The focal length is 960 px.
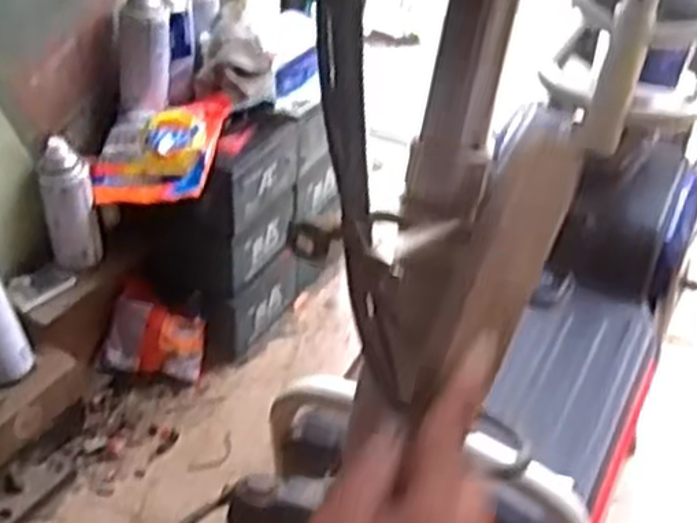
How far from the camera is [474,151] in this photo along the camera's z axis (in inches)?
18.57

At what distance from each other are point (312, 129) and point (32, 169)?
37.7 centimetres

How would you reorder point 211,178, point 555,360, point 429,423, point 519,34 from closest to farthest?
point 429,423, point 555,360, point 519,34, point 211,178

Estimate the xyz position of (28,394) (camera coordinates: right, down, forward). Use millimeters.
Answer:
(-366, 153, 1086)

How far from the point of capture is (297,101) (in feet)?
4.094

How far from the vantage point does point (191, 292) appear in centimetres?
124.9

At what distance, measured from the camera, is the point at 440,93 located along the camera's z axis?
1.536 feet

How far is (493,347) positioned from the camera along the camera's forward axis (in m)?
0.435

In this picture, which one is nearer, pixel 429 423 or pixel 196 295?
pixel 429 423

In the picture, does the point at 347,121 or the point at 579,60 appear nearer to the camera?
the point at 347,121

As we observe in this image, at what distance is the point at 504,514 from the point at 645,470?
58.6 centimetres

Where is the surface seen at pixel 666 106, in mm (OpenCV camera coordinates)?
(332, -163, 1023)

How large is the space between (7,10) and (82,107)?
0.168 metres

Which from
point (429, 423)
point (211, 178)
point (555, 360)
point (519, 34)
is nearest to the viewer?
point (429, 423)

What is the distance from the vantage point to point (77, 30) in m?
1.137

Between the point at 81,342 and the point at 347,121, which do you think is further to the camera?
the point at 81,342

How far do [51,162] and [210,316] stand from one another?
299 mm

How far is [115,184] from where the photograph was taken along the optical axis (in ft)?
3.779

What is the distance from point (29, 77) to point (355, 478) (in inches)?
32.92

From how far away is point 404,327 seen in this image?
0.477m

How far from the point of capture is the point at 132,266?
1.227 m

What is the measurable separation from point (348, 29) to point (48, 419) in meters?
0.847

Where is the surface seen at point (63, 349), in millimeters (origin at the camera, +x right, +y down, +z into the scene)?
(-344, 107, 1149)
